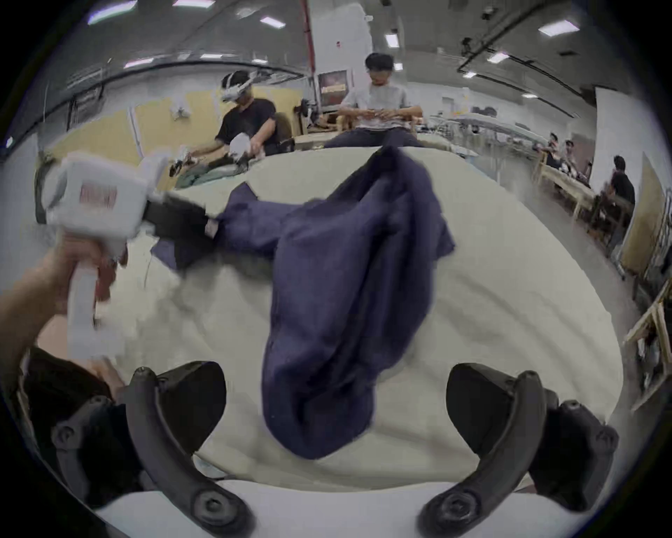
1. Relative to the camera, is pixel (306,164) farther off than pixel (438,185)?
yes
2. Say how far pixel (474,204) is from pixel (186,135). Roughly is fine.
2272 millimetres
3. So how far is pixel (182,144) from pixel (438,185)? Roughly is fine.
2129 millimetres
